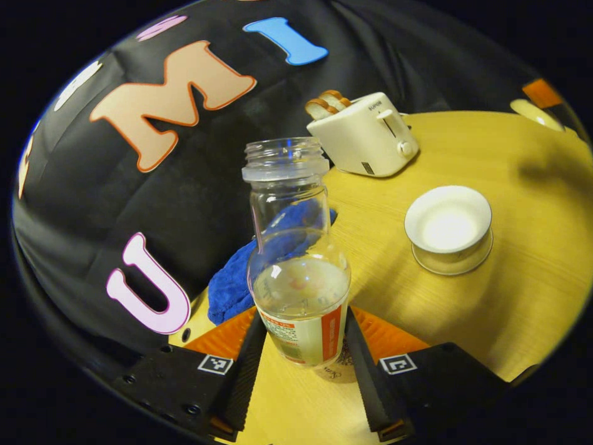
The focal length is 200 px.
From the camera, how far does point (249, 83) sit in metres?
0.368

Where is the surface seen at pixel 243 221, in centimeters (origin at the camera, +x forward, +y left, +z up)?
(50.4, 13.7, 0.2)

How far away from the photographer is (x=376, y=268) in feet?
0.727

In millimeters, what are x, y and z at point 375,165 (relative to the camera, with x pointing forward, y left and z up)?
(326, -140, 117)

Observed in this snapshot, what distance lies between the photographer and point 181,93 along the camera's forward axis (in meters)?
0.311

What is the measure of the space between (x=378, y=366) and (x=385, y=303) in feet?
0.431

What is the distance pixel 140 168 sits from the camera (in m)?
0.337

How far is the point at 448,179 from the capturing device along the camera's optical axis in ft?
0.789

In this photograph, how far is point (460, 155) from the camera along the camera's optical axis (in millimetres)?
253

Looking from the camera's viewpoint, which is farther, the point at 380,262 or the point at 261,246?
the point at 380,262

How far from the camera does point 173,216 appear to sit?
16.40 inches

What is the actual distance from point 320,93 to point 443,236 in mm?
490

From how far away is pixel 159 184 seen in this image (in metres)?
0.377

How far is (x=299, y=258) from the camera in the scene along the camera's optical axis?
97mm

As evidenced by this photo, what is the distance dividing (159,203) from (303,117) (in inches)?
17.04

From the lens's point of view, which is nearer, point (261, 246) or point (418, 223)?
point (261, 246)

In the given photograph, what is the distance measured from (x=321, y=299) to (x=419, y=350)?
0.060 meters

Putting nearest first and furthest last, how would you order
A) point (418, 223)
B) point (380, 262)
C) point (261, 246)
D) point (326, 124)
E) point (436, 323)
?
point (261, 246) < point (436, 323) < point (418, 223) < point (380, 262) < point (326, 124)

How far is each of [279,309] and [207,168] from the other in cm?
42.1

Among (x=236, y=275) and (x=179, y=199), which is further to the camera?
(x=179, y=199)

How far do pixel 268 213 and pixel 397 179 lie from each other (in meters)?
0.318

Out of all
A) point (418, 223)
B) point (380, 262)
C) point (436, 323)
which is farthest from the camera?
point (380, 262)

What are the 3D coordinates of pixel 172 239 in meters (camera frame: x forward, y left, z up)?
(0.432, 0.310, -0.046)
